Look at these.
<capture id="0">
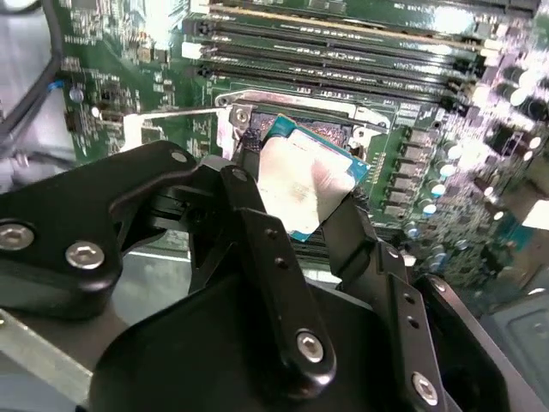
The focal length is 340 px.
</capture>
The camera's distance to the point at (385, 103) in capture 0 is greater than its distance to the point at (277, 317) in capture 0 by 5.1 inches.
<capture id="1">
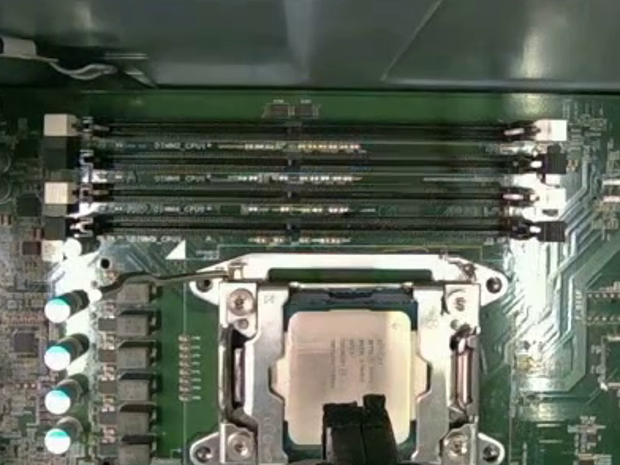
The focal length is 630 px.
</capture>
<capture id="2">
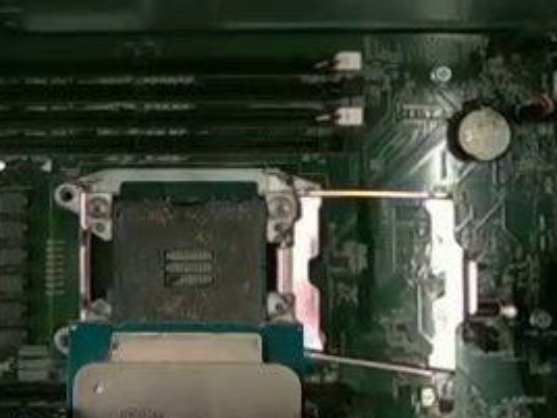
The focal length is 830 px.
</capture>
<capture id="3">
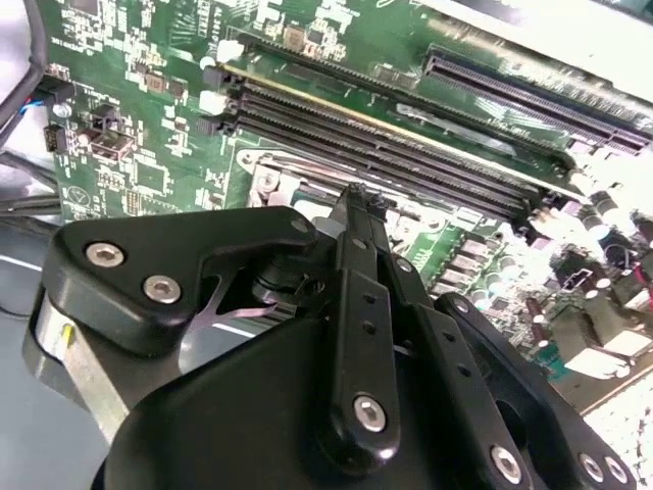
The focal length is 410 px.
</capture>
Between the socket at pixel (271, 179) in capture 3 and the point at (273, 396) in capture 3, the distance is 5.3 inches.
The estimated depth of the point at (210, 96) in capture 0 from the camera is 7.8 inches.
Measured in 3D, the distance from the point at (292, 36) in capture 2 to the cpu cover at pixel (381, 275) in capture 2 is 3.9 inches.
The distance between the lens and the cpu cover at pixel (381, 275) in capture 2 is 13.1 inches.
